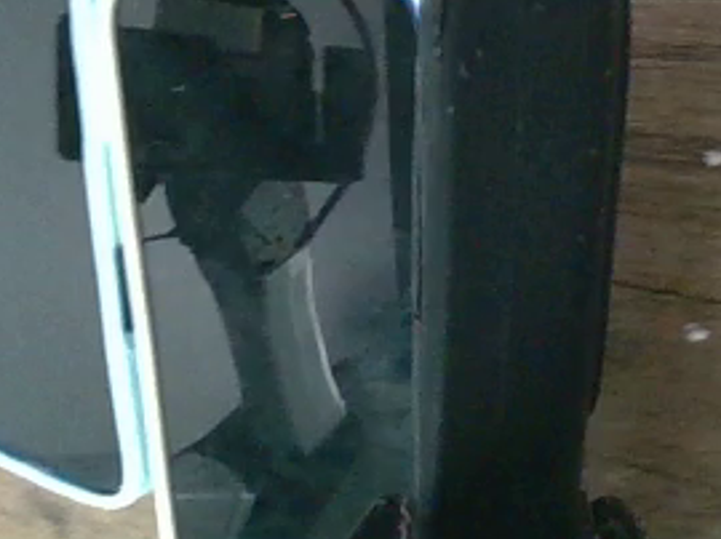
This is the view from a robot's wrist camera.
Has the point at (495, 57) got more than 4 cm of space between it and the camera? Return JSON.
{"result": true}
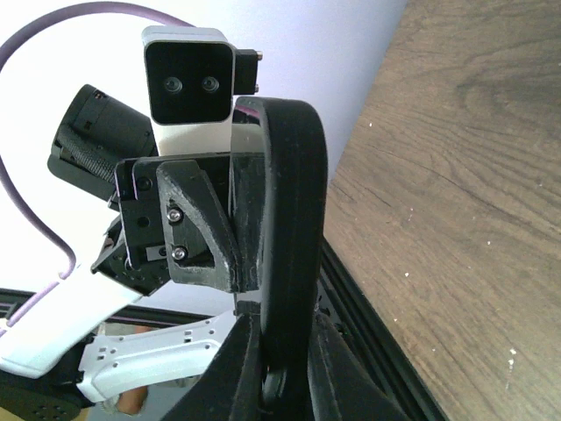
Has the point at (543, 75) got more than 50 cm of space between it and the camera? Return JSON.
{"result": false}
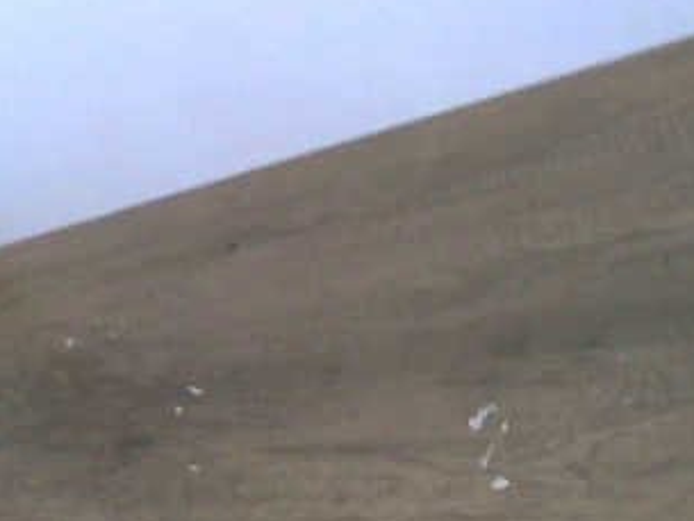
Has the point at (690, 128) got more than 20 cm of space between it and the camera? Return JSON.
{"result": true}
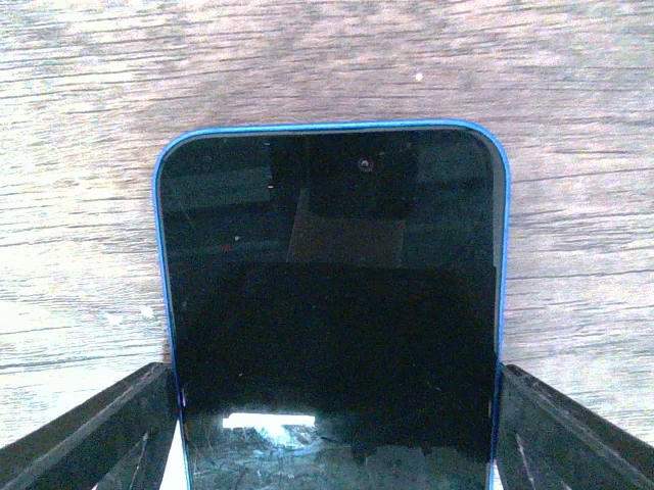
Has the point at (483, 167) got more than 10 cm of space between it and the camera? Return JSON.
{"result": false}
